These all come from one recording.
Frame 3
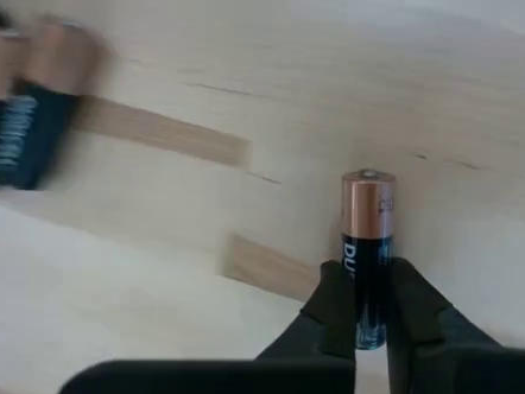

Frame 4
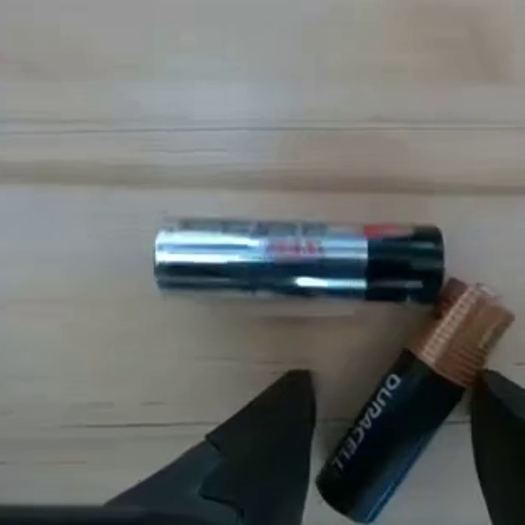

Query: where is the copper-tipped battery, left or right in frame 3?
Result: right
